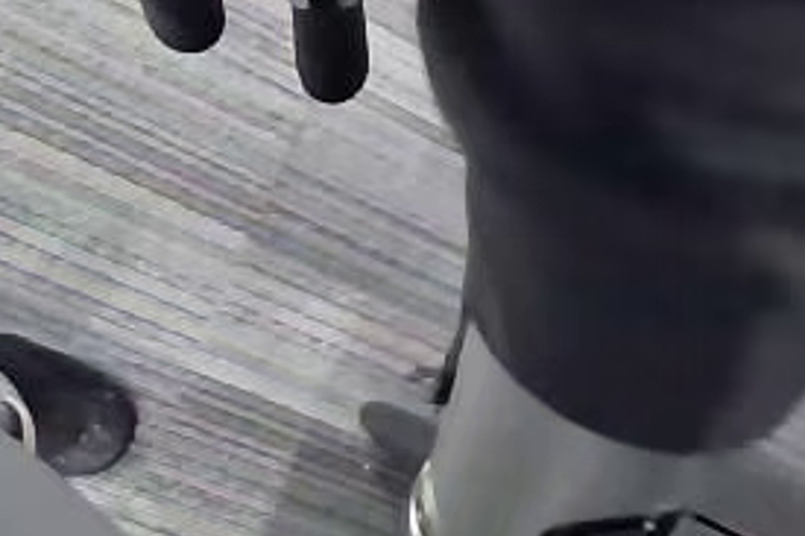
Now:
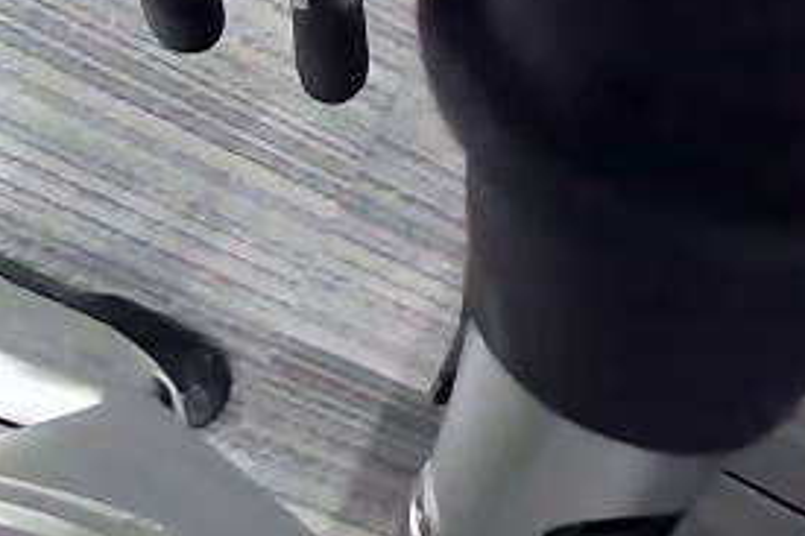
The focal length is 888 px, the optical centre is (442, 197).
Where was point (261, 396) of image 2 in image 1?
[168, 436]
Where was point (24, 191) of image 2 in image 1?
out of view
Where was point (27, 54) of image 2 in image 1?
out of view
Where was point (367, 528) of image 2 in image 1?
out of view
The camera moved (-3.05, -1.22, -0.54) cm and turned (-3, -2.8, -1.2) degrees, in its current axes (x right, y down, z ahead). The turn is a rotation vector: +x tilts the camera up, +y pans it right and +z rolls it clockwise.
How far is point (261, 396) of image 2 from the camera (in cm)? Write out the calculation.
Match in image 1: (168, 436)
Lens distortion: small
With the camera's turn undone = (168, 436) rotated by (3, 2.8, 1.2) degrees = (214, 379)
Parallax in x = 214 - 261 = -47 px
Pixels from centre = 214 - 442 = -228 px
Depth = (focal length × move right - pixels from centre × move ahead) / parallax = (888 × (-3.05) - (-228) × (-0.54)) / (-47) = (-2708.4 - 123.12) / (-47) = -2831.52 / (-47) = 60.2 cm
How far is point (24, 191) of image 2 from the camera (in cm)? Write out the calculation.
Match in image 1: out of view, so can't triangulate
Depth ≈ 56.0 cm
